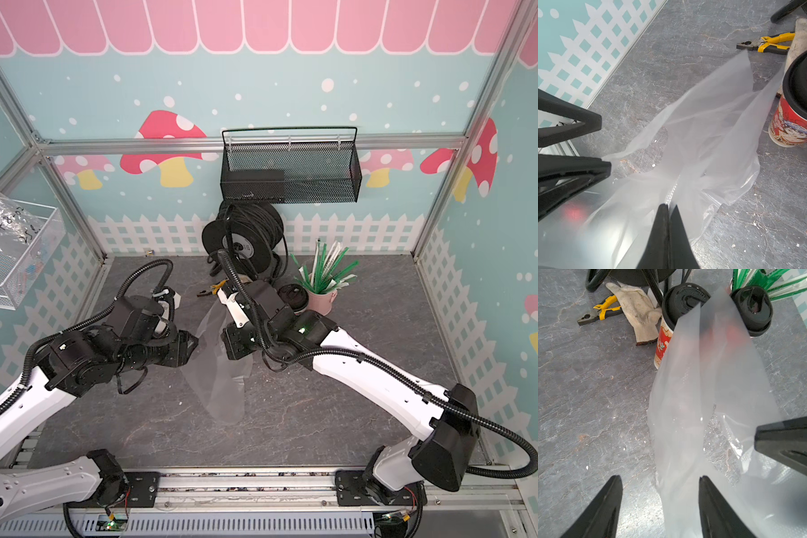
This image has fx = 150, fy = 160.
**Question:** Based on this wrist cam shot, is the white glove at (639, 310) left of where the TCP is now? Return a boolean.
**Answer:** true

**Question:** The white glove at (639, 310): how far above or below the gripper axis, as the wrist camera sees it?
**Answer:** up 0.106 m

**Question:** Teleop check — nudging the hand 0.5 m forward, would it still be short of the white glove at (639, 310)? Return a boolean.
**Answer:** false

